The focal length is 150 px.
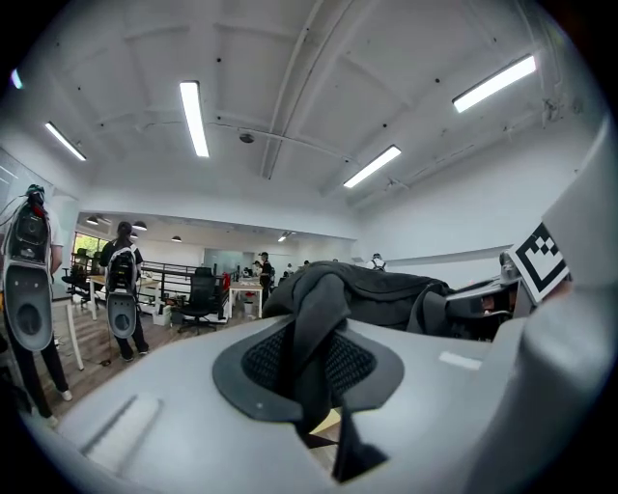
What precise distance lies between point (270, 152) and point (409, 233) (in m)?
3.427

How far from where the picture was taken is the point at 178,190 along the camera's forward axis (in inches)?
98.07

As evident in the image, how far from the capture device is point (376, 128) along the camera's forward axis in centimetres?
186.0

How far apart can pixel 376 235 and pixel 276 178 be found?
2.998 metres

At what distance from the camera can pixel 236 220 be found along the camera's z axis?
9.634 ft

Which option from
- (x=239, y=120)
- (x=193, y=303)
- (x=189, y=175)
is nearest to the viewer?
(x=239, y=120)

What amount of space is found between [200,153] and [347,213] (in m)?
3.750

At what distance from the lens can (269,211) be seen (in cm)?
326.5

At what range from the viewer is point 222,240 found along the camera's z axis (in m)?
5.064

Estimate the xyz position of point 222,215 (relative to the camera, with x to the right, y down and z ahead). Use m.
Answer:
(-1.758, -0.628, 2.837)

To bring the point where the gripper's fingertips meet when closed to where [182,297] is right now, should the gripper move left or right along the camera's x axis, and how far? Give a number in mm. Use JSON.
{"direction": "left", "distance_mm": 2070}

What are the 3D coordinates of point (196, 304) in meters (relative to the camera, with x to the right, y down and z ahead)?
(-1.961, 1.084, 2.164)

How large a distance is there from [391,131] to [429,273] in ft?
8.909

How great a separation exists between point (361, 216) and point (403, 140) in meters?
2.515

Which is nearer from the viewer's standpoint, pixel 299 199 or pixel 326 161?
pixel 326 161

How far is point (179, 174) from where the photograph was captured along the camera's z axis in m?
2.518

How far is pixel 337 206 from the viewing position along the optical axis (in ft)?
13.216

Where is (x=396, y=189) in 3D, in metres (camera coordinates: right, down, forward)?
(2.236, -1.354, 3.071)

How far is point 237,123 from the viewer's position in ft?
6.394

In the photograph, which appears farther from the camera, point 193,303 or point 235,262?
point 235,262

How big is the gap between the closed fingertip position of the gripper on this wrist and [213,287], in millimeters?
2944

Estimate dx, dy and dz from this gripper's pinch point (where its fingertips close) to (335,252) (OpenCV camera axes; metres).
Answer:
(1.165, 0.230, 5.327)

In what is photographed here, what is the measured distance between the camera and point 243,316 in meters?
3.104

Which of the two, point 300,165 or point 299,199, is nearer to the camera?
point 300,165

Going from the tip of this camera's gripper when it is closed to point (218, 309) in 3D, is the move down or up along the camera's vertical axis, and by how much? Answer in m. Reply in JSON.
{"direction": "down", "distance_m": 1.261}

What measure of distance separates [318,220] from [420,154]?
8.854ft

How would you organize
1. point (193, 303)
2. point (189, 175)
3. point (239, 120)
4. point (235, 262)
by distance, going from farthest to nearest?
point (235, 262) > point (189, 175) > point (193, 303) > point (239, 120)
